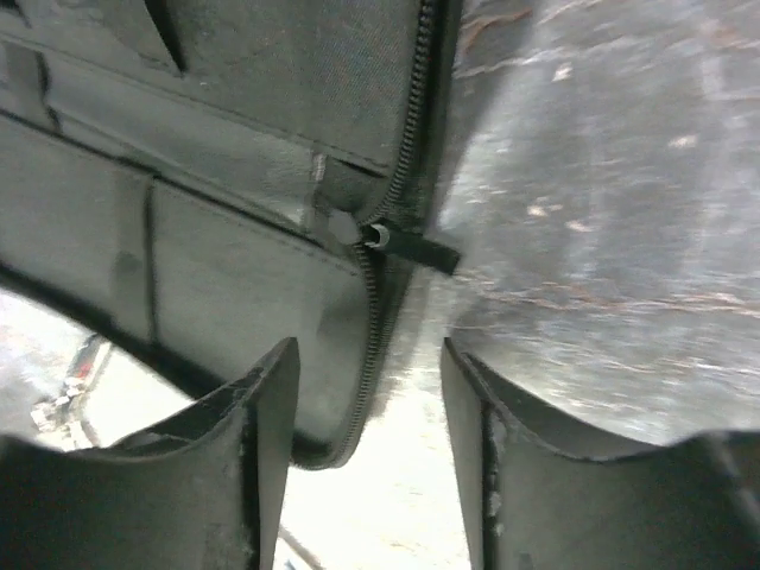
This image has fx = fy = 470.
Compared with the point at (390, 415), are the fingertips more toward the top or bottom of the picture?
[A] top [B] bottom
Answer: [A] top
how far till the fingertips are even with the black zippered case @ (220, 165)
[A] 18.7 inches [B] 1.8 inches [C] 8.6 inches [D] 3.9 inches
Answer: [B] 1.8 inches
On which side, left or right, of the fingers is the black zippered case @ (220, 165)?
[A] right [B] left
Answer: [B] left
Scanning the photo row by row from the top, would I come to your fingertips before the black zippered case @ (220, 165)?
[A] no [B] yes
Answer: [A] no
